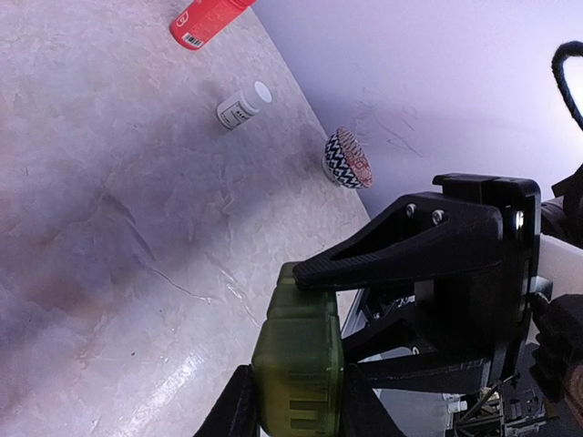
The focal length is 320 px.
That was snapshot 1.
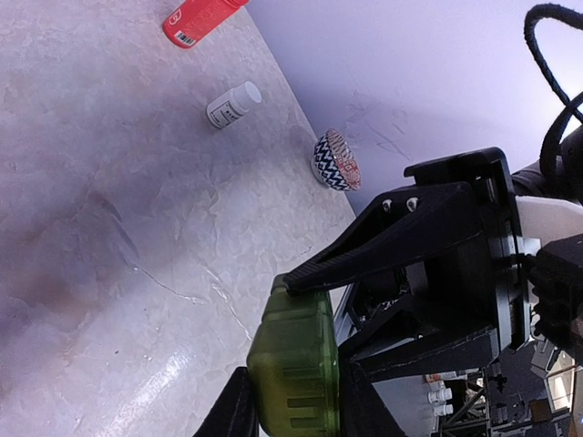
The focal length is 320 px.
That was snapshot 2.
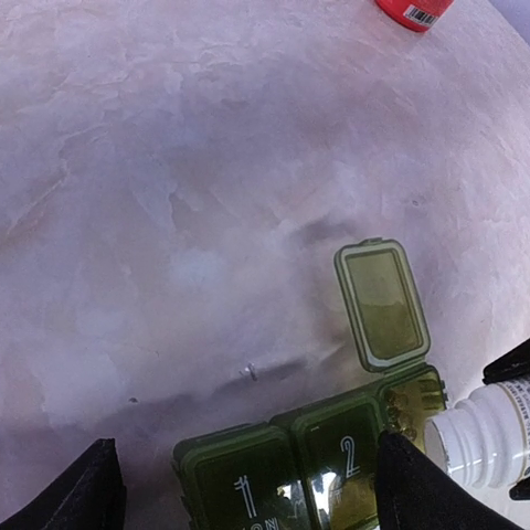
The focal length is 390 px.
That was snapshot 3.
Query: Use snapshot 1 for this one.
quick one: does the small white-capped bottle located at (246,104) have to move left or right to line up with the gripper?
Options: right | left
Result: right
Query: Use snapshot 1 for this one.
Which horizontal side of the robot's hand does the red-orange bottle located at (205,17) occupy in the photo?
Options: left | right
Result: left
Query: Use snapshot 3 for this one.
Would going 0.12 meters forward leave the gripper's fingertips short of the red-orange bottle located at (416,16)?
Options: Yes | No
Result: Yes
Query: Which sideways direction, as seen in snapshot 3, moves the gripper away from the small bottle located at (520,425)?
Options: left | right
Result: left
